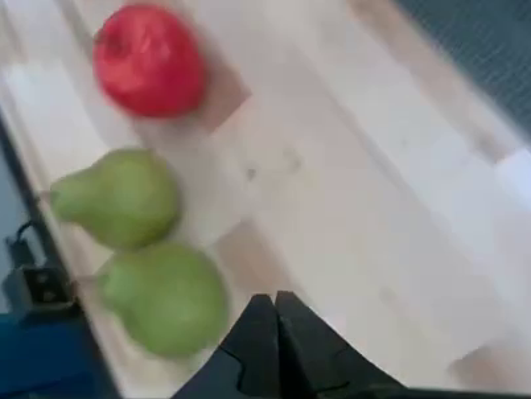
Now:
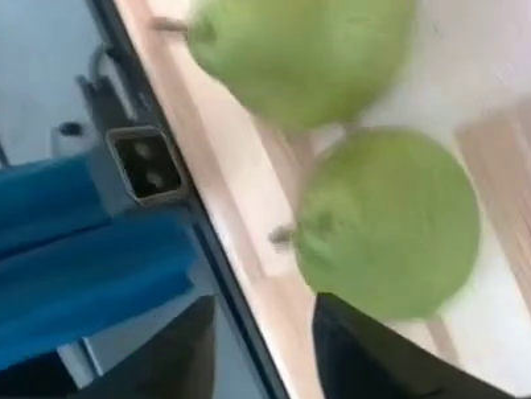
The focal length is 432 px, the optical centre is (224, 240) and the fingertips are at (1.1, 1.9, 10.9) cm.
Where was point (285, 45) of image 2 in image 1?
[95, 200]
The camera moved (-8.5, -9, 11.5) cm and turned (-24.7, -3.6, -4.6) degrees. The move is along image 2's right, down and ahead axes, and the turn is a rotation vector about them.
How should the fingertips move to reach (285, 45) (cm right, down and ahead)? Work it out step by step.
Same point in image 1: (95, 200)
Lens distortion: small
Corrected for the turn = (95, 200) rotated by (24.7, 3.6, 4.6) degrees = (119, -18)
Parallax in x = 119 - 285 = -166 px
Pixels from centre = 119 - 224 = -105 px
Depth = (focal length * move right - pixels from centre * move ahead) / parallax = (432 * (-8.5) - (-105) * 11.5) / (-166) = (-3672 - (-1207.5)) / (-166) = -2464.5 / (-166) = 14.8 cm
Right of the camera = (x - centre x) * depth / focal length = (285 - 224) * 14.8 / 432 = 2.1 cm
Down from the camera = (y - centre y) * depth / focal length = (45 - 240) * 14.8 / 432 = -6.7 cm
From the fingertips = (right, down, depth) - fingertips = (2.1, -6.7, 14.8) - (1.1, 1.9, 10.9) = (1.0, -8.6, 3.9) cm
Between the fingers? no
